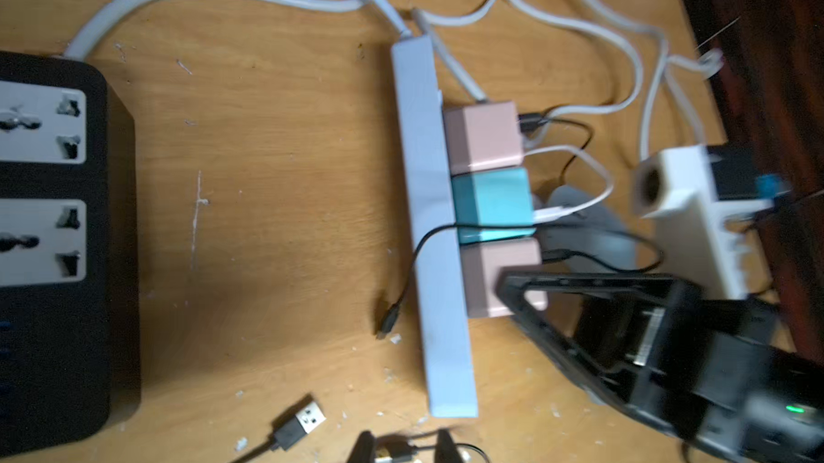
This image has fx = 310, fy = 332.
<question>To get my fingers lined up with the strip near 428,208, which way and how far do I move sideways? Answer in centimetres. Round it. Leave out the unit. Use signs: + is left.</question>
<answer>-2</answer>
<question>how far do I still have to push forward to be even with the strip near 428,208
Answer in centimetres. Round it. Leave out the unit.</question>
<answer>12</answer>
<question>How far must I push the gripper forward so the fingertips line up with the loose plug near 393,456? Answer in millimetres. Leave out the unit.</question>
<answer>60</answer>
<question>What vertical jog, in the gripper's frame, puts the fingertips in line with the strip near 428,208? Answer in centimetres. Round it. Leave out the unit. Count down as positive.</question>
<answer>-4</answer>
